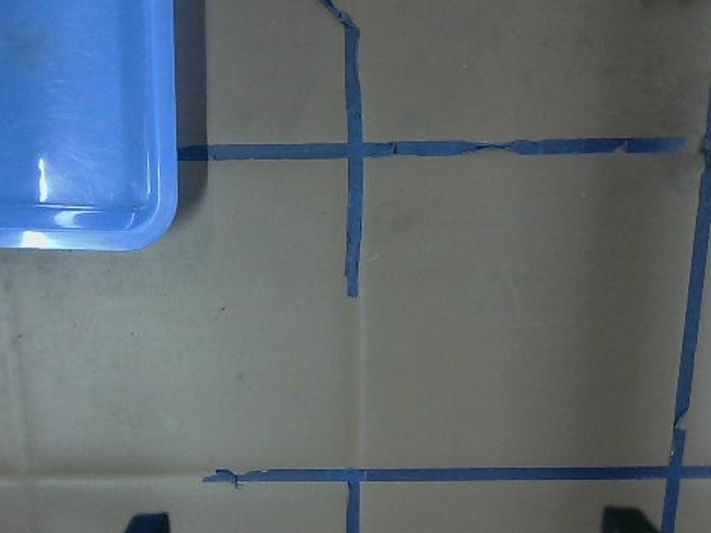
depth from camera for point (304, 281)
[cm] Around 49.4 cm
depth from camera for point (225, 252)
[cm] Around 48.8 cm
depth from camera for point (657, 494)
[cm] Around 53.8 cm
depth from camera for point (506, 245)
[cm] Around 49.2 cm
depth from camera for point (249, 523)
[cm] Around 53.4 cm
